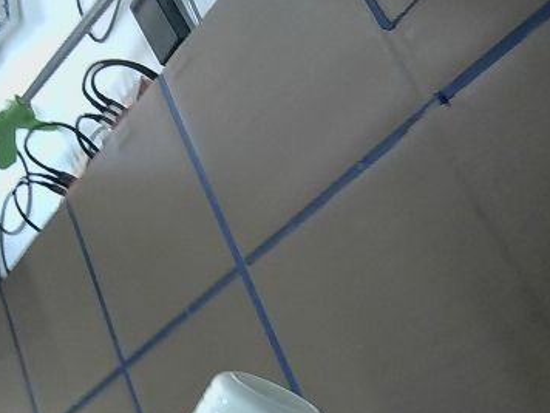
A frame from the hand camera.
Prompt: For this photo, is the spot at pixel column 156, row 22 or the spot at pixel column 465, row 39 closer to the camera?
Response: the spot at pixel column 465, row 39

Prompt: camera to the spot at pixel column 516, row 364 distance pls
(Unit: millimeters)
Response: 506 mm

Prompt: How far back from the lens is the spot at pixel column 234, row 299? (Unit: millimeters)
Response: 697 mm

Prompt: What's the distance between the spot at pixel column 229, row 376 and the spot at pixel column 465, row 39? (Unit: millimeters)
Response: 323 mm

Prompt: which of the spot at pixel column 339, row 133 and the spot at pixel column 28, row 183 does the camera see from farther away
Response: the spot at pixel column 28, row 183

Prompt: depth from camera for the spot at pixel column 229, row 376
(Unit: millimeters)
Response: 333 mm

